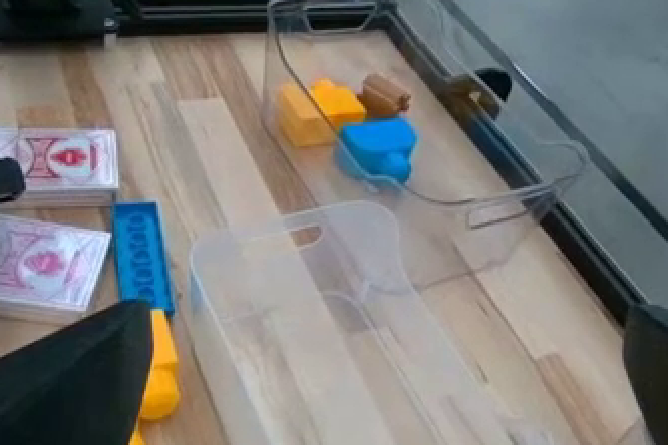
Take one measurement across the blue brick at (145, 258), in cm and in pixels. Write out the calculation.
True size ≈ 3.2 cm
Opposite edges: (115, 263), (165, 256)
Size in pixels = √((165 − 115)² + (263 − 256)²) = 50 px
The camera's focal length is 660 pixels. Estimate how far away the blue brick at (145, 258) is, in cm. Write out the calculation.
Distance from the camera = focal length × true size ÷ size in pixels = 660 × 3.2 ÷ 50 = 42.2 cm
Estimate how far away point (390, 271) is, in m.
0.468
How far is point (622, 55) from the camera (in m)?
2.922
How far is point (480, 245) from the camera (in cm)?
49.5
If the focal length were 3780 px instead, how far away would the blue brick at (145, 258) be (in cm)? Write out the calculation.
Distance from the camera = focal length × true size ÷ size in pixels = 3780 × 3.2 ÷ 50 = 241.9 cm
